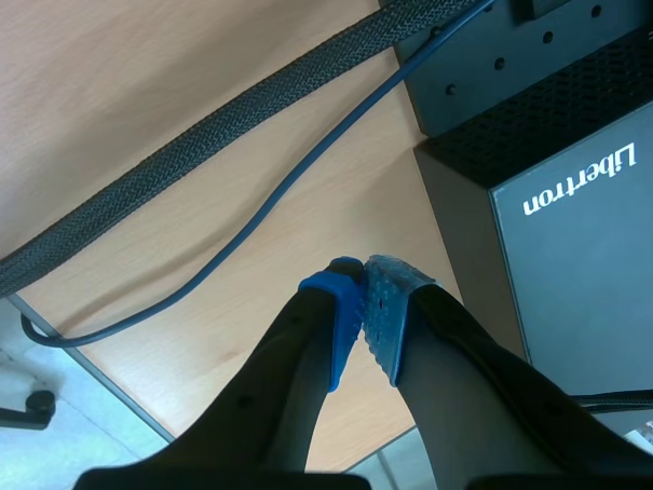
Q1. Pixel (x=126, y=446) is it farther from camera than pixel (x=554, y=273)?
Options: Yes | No
A1. Yes

Q2. Figure out whether pixel (x=384, y=233) or the black box at (x=581, y=206) is nearer the camera.
Options: pixel (x=384, y=233) | the black box at (x=581, y=206)
A2. the black box at (x=581, y=206)

Q3. How far is pixel (x=212, y=57) from me, looking through this camera?
Options: 7.3 cm | 32.5 cm | 19.7 cm | 12.0 cm
A3. 19.7 cm

Q4. What depth does the camera see pixel (x=373, y=79) at?
Options: 22.4 cm | 32.9 cm
A4. 22.4 cm

